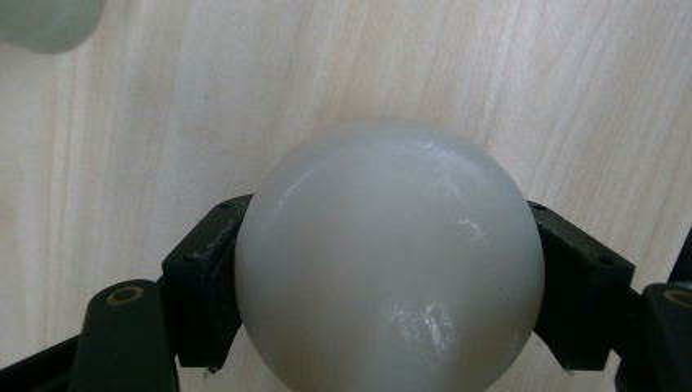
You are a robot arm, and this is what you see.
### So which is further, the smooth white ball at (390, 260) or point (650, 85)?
Farther: point (650, 85)

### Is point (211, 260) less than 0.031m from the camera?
No.

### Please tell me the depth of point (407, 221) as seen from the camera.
Point (407, 221) sits about 0.067m away.

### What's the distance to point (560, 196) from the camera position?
I'd estimate 0.123m.

